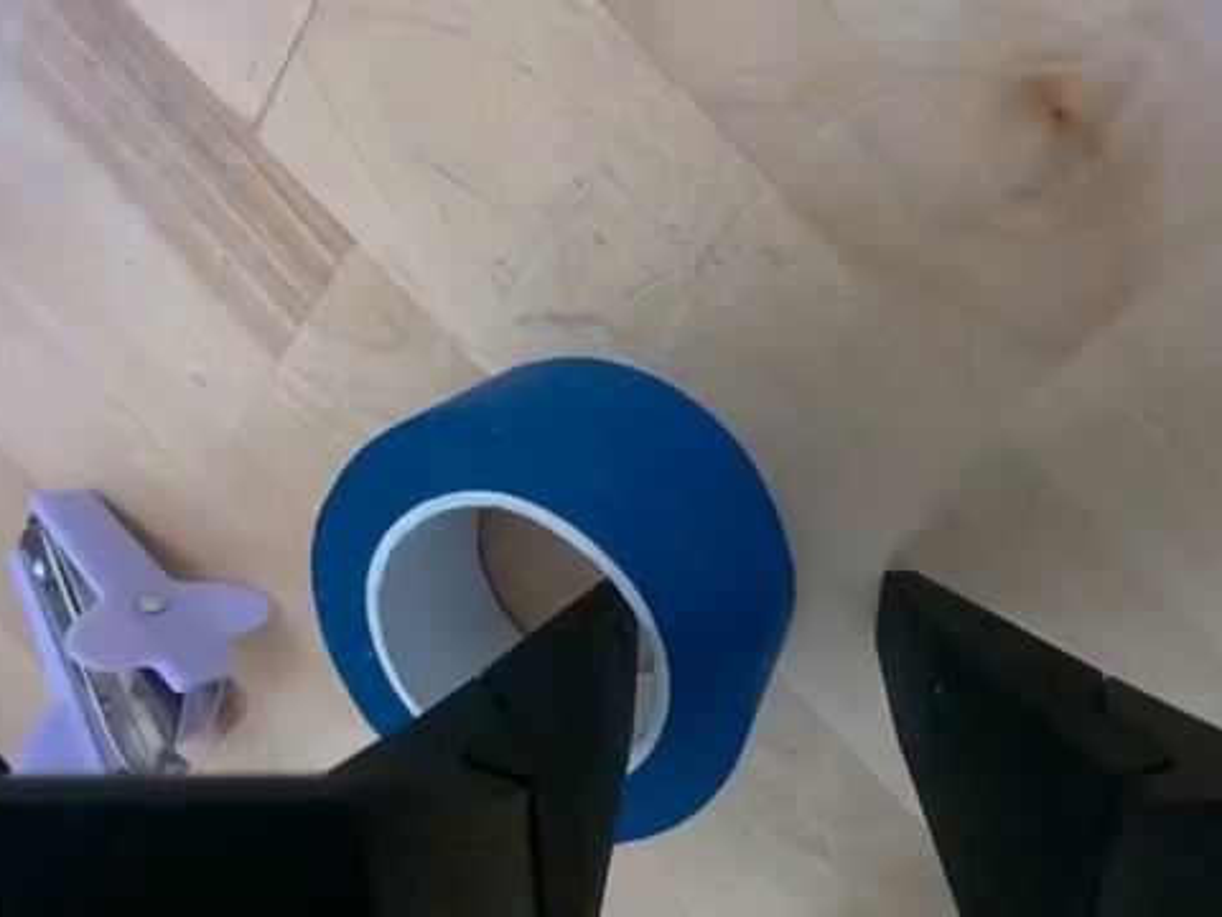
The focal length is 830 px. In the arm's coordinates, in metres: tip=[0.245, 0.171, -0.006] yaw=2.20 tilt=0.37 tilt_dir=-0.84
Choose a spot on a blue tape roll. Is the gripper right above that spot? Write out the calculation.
Blue tape roll: at (553, 584)
Where the gripper would land: (757, 604)
Error right in the picture: about -0.031 m
Error up in the picture: about -0.003 m
Picture right, in the arm's axes = (cos(yaw), sin(yaw)) = (cos(2.20), sin(2.20)) = (-0.589, 0.808)
Picture up, in the arm's axes = (-sin(yaw), cos(yaw)) = (-0.808, -0.589)
Move = error right * picture right + error up * picture up = -0.031 * (-0.589, 0.808) + (-0.003) * (-0.808, -0.589) = (0.021, -0.023) m
Goal = tip + move = (0.245, 0.171) + (0.021, -0.023) = (0.266, 0.148) m
Length of the move = sqrt(0.021^2 + (-0.023)^2) = 0.031 m
Lined up (within 0.02 m)? 0.031 >= 0.02, so no
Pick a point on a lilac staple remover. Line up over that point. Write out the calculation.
Lilac staple remover: at (118, 648)
Where the gripper would land: (757, 604)
Error right in the picture: about -0.106 m
Error up in the picture: about -0.023 m
Picture right, in the arm's axes = (cos(yaw), sin(yaw)) = (cos(2.20), sin(2.20)) = (-0.589, 0.808)
Picture up, in the arm's axes = (-sin(yaw), cos(yaw)) = (-0.808, -0.589)
Move = error right * picture right + error up * picture up = -0.106 * (-0.589, 0.808) + (-0.023) * (-0.808, -0.589) = (0.081, -0.072) m
Goal = tip + move = (0.245, 0.171) + (0.081, -0.072) = (0.326, 0.099) m
Length of the move = sqrt(0.081^2 + (-0.072)^2) = 0.108 m
Lined up before the move (within 0.02 m)? 0.108 >= 0.02, so no
